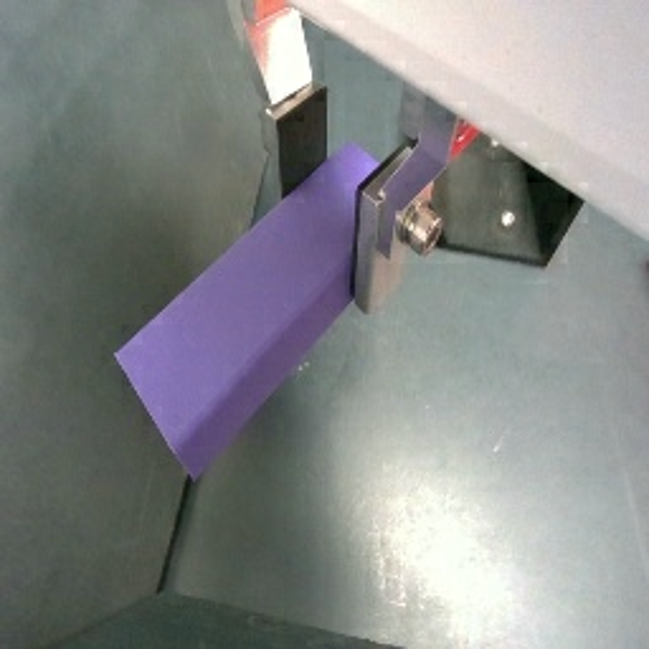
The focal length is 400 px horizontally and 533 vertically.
For the surface at (x=168, y=186) versus the surface at (x=305, y=237), closer to the camera is the surface at (x=305, y=237).
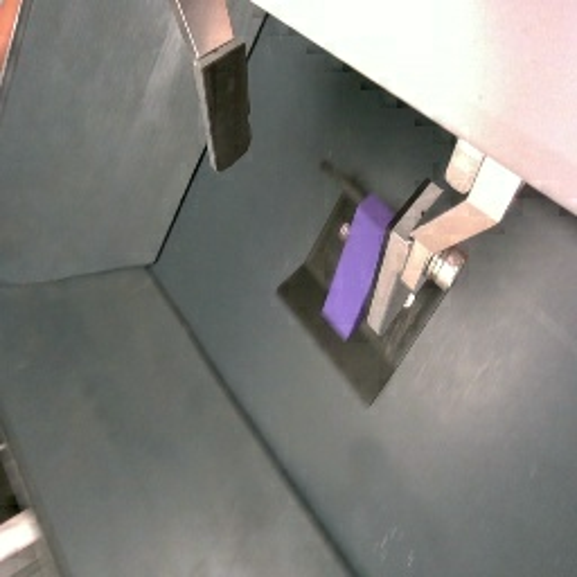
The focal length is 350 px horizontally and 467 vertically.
For the surface at (x=314, y=323) versus the surface at (x=100, y=156), closer to the camera is the surface at (x=314, y=323).
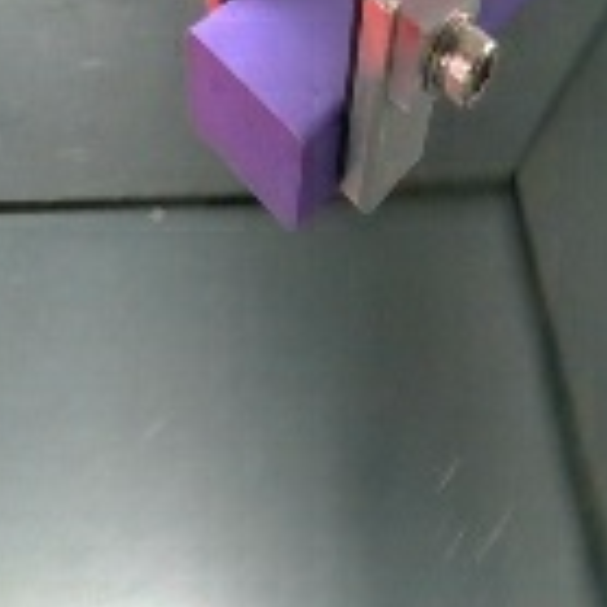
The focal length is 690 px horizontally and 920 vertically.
For the surface at (x=373, y=133) versus the surface at (x=591, y=482), closer to the camera is the surface at (x=373, y=133).
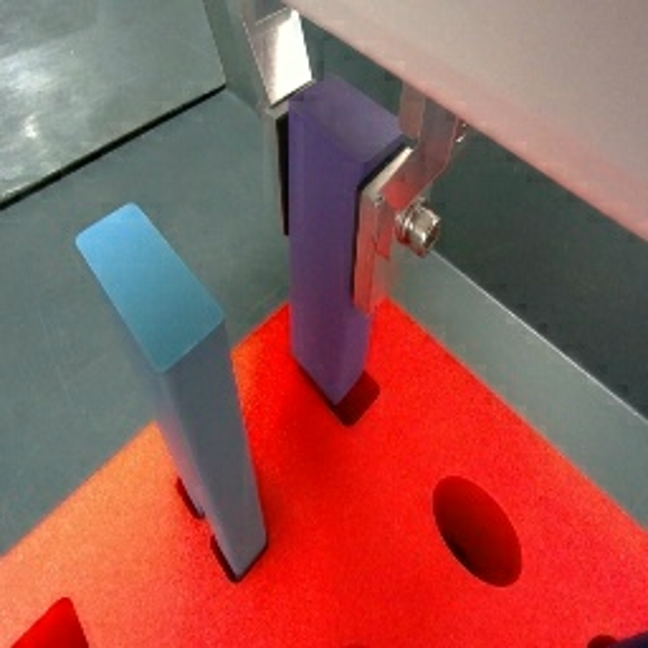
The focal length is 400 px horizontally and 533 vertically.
For the surface at (x=631, y=585) versus the surface at (x=170, y=203), closer to the camera is the surface at (x=631, y=585).
